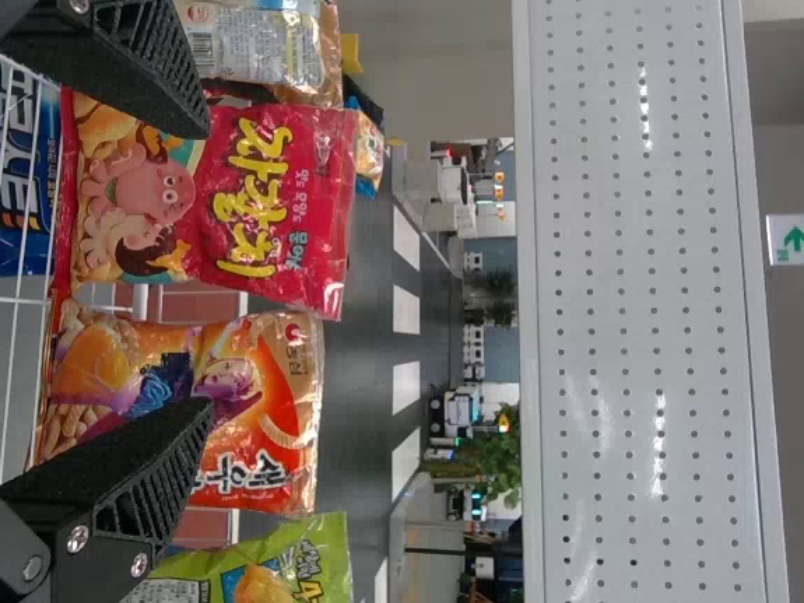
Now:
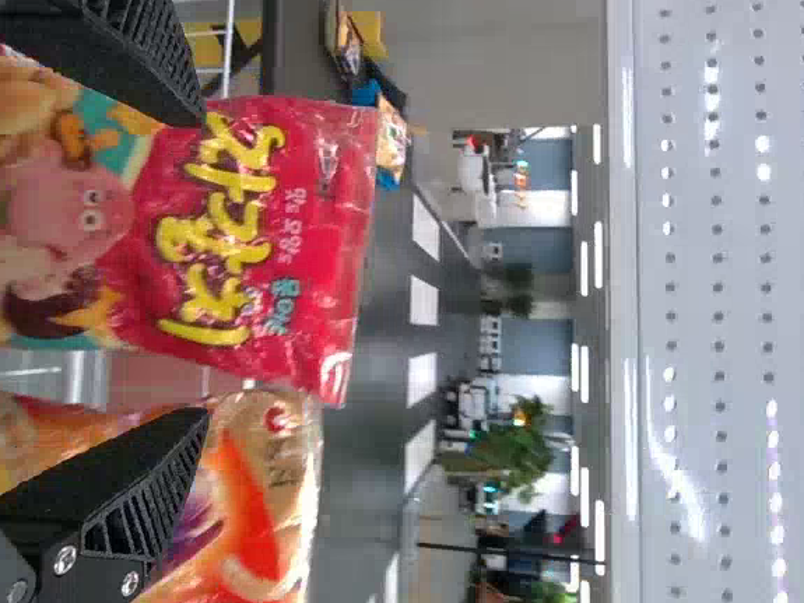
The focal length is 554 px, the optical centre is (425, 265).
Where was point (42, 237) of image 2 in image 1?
[139, 208]
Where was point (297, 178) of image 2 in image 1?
[302, 163]
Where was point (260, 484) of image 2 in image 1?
[284, 373]
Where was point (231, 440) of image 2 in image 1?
[264, 342]
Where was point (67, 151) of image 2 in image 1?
[150, 151]
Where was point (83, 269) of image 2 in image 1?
[166, 228]
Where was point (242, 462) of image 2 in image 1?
[272, 357]
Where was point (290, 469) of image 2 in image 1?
[303, 364]
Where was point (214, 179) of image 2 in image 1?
[247, 166]
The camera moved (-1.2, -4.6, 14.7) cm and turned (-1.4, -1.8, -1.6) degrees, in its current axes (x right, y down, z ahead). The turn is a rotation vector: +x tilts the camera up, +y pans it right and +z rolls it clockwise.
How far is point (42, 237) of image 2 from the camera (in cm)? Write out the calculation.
Match in image 1: (139, 208)
Lens distortion: small
Without the rotation = (139, 208) rotated by (1.4, 1.8, 1.6) degrees = (162, 188)
Shift in x = 162 - 42 = 120 px
Pixels from centre = 162 - 425 = -263 px
Depth = (focal length * move right - pixels from centre * move ahead) / shift = (554 * (-1.2) - (-263) * 14.7) / 120 = (-664.8 - (-3866.1)) / 120 = 3201.3 / 120 = 26.7 cm
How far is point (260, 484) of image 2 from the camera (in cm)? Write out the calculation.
Match in image 1: (284, 373)
Lens distortion: small
Without the rotation = (284, 373) rotated by (1.4, 1.8, 1.6) degrees = (300, 355)
Shift in y = 355 - 484 = -129 px
Pixels from centre = 355 - 265 = 90 px
Depth = (focal length * move down - pixels from centre * move ahead) / shift = (554 * (-4.6) - 90 * 14.7) / (-129) = (-2548.4 - 1323) / (-129) = -3871.4 / (-129) = 30.0 cm
